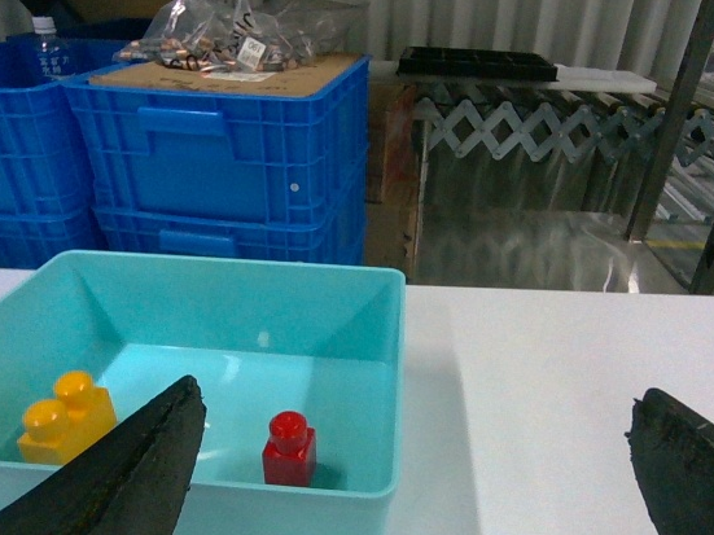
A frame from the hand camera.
### Left/right offset of the red block @ x=289, y=450 with respect to the end effector (meters)? Just the number. Use signs: + is right.
-0.062

### how far is the red block @ x=289, y=450 in front of gripper along the direction its pointing
[meters] Just the number.
0.170

